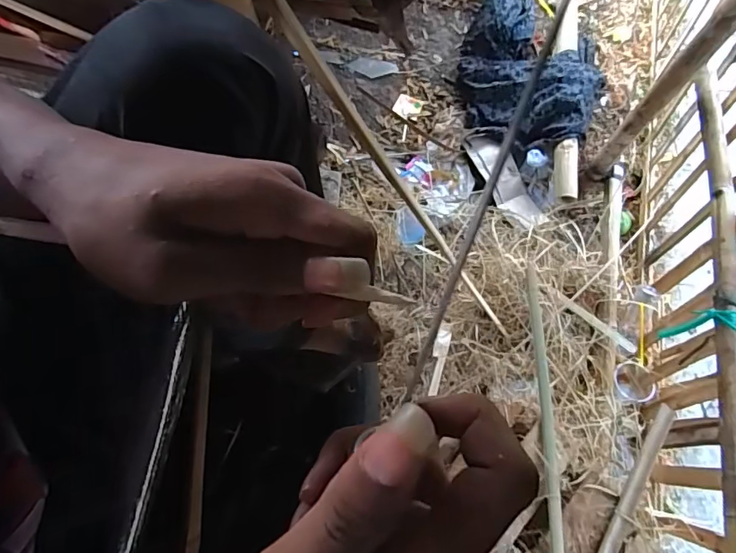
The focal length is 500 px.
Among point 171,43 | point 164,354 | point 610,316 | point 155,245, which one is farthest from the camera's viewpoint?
point 610,316

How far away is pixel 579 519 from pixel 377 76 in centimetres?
114.7

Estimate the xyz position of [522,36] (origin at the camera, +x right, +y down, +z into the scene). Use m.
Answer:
(0.417, -0.646, 1.259)

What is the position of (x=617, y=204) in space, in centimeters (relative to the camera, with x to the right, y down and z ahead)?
(61.9, -18.0, 116.6)

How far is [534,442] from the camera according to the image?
0.75 m

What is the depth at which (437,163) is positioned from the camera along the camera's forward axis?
1.30m

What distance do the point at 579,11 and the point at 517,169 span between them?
0.66 m

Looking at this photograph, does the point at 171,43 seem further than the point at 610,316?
No

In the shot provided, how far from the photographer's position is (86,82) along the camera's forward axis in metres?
0.27

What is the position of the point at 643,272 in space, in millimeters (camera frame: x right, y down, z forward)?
(688, -12, 1178)

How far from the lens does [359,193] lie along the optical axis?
1.23 meters

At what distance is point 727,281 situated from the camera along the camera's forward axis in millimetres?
742

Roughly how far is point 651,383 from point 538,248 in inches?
15.10

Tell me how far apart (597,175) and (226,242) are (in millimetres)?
1239

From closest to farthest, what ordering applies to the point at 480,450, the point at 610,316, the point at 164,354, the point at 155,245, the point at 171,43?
the point at 480,450 < the point at 155,245 < the point at 171,43 < the point at 164,354 < the point at 610,316

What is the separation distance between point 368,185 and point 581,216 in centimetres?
58.5

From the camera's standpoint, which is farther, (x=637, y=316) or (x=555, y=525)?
(x=637, y=316)

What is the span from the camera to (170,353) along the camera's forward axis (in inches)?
21.66

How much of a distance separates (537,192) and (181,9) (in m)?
1.16

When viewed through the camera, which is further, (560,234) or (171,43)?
(560,234)

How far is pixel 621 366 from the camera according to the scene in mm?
1087

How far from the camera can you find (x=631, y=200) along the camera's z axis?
4.302 feet

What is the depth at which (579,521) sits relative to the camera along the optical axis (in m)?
0.73
